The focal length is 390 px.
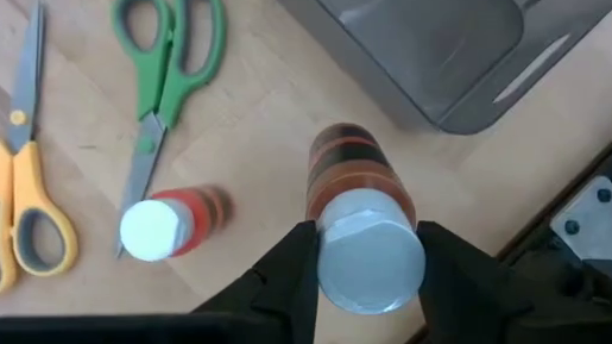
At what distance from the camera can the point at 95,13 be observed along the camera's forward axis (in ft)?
0.886

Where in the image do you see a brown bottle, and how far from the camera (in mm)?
(354, 196), 102 mm

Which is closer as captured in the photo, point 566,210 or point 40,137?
point 566,210

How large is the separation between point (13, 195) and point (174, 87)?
0.129m

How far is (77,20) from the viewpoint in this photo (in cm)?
27.0

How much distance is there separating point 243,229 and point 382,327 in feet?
0.381

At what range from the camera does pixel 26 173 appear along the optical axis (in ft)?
0.858

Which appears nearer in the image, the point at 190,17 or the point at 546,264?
the point at 546,264

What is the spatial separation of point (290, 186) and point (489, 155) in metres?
0.141

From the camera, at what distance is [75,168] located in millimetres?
268

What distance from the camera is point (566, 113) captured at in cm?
26.1

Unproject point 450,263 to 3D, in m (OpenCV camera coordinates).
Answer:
(0.030, 0.019, 0.077)

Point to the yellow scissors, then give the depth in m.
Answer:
(11, 186), 0.262 m

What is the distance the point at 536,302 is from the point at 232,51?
249 millimetres

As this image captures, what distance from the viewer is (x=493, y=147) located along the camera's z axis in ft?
0.858

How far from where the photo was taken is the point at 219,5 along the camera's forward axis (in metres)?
0.261

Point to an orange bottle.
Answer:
(171,221)

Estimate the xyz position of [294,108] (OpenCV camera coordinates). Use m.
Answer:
(-0.008, -0.043, 0.265)

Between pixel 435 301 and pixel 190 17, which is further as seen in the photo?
pixel 190 17

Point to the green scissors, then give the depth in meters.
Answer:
(164, 61), 0.260 meters

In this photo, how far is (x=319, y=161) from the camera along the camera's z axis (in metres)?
0.138
